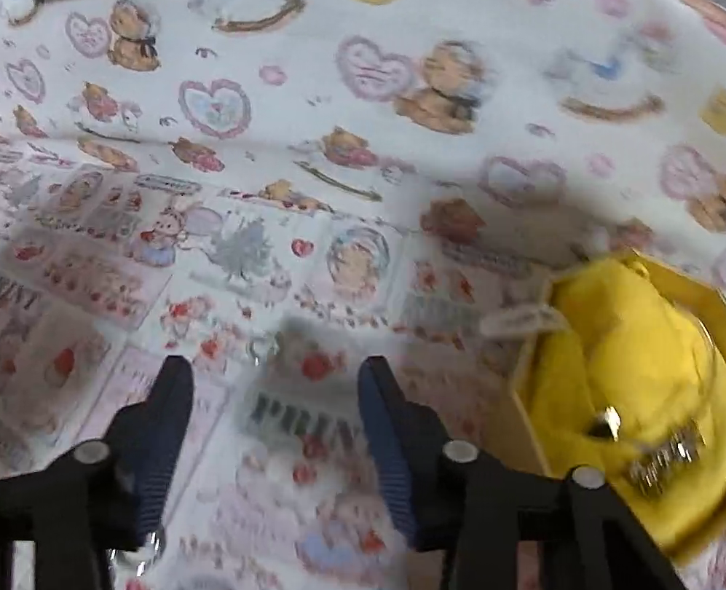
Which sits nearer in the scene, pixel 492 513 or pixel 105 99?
pixel 492 513

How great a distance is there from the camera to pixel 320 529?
0.467ft

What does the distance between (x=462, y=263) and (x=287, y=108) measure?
0.340ft

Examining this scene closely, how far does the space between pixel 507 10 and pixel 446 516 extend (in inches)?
5.33

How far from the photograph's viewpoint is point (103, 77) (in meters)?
0.170

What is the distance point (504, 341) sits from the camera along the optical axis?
187mm

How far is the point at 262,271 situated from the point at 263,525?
111 mm

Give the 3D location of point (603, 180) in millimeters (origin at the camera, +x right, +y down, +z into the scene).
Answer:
(98, -42, 156)

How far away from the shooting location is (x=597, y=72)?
121mm

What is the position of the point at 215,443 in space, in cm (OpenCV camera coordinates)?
(-5.4, 5.8, 15.8)

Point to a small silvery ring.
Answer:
(261, 347)

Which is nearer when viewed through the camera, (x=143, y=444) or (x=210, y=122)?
(x=143, y=444)

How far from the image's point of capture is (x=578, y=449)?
0.137m

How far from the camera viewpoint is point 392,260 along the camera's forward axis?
204 millimetres

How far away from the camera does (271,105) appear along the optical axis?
16.7cm

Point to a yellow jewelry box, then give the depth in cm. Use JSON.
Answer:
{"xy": [643, 387], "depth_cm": 15.6}

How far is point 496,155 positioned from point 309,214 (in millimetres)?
97

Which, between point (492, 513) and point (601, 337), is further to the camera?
point (601, 337)

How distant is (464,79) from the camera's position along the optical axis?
0.138 m
